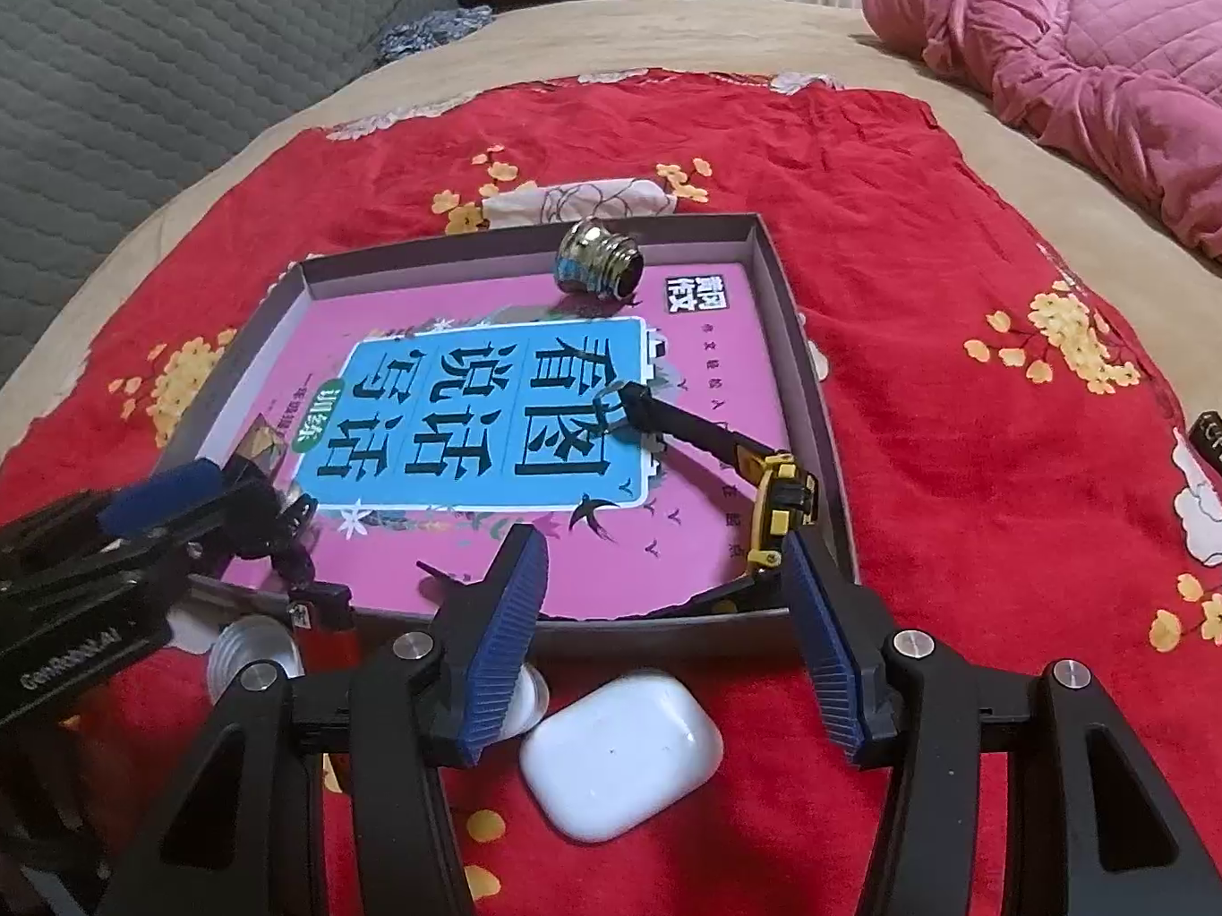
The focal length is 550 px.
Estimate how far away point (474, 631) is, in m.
0.079
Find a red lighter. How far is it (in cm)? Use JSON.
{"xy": [325, 639], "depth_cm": 12.8}
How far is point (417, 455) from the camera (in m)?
0.221
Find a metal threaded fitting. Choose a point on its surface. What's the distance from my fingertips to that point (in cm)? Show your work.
Where the fingertips would meet: at (672, 547), depth ~ 12.9 cm
Metal threaded fitting: at (598, 261), depth ~ 26.3 cm
Ahead = object depth - fingertip depth = 26.3 - 12.9 = 13.4 cm
Right of the fingertips ~ -3.5 cm
Down from the fingertips ~ -10.1 cm
Distance = sqrt(ahead**2 + right**2 + down**2) = sqrt(13.4**2 + (-3.5)**2 + (-10.1)**2) = 17.1 cm
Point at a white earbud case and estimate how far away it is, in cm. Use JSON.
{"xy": [619, 756], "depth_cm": 13.4}
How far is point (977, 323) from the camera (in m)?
0.276
